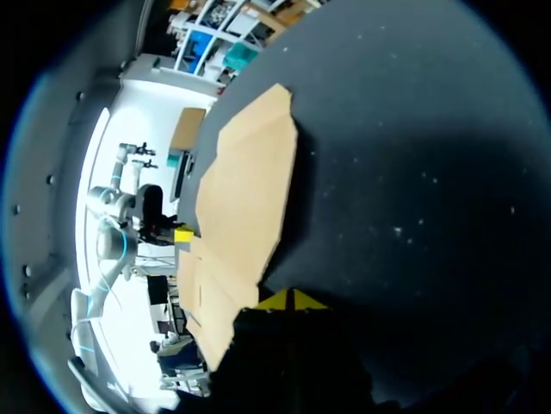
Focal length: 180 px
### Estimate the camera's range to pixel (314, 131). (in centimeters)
It's about 10.7 centimeters away.

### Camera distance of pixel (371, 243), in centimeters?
Estimated at 7.3 centimeters.

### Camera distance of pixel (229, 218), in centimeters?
18.9 centimeters or so.

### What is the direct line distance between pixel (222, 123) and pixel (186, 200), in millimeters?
It comes to 307 millimeters.

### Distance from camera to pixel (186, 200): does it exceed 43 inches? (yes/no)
no

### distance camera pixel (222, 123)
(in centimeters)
Looks like 30.9 centimeters.

